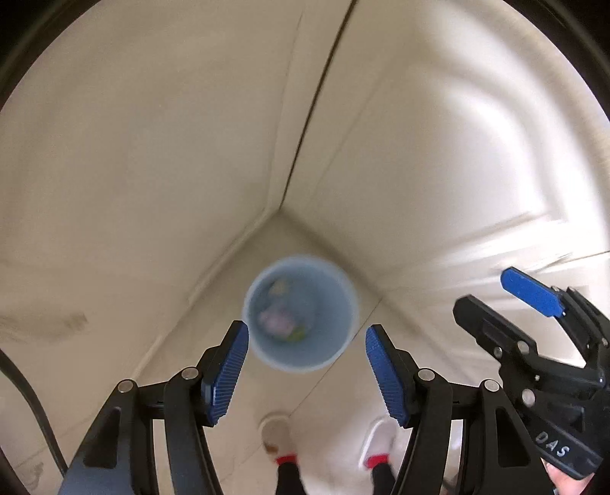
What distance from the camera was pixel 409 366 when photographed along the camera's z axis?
0.070 meters

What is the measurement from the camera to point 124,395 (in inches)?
1.87

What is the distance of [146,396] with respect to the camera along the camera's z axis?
5.4 centimetres

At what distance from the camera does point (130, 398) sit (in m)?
0.048

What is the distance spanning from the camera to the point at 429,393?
5.3cm

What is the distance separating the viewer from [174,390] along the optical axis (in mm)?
55

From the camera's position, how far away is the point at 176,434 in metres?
0.039

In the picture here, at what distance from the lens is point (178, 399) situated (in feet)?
0.168
